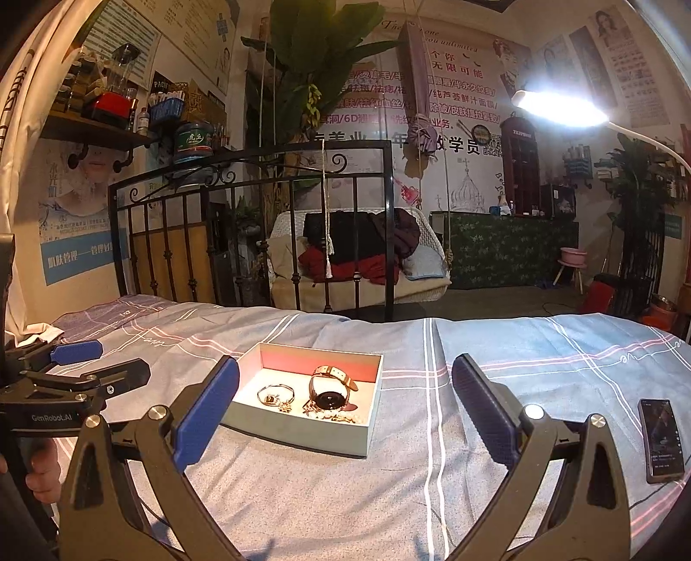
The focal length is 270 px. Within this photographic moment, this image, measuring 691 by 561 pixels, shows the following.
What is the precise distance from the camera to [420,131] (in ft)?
6.96

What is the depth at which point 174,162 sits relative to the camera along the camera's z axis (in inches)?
48.13

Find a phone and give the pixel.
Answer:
(661, 439)

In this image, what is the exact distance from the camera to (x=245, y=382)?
36.0 centimetres

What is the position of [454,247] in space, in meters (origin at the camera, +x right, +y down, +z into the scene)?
(1.014, -0.289, 2.289)

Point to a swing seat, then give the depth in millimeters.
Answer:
(421, 289), 1463 millimeters

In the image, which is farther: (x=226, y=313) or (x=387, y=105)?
(x=387, y=105)

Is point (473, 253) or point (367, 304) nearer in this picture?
point (367, 304)

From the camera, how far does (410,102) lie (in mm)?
2310

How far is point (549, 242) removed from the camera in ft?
7.34

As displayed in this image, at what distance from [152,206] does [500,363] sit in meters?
1.74

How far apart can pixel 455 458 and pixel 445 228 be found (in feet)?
7.56

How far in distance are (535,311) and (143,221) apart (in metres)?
2.63

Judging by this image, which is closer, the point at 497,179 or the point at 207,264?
the point at 207,264

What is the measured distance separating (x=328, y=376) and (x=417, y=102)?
8.667 ft

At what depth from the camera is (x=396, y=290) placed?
4.817 feet

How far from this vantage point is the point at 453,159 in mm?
2486

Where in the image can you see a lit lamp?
(556, 107)

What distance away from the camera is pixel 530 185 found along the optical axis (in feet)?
7.91

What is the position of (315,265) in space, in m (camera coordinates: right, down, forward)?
(-0.166, -0.080, 1.534)
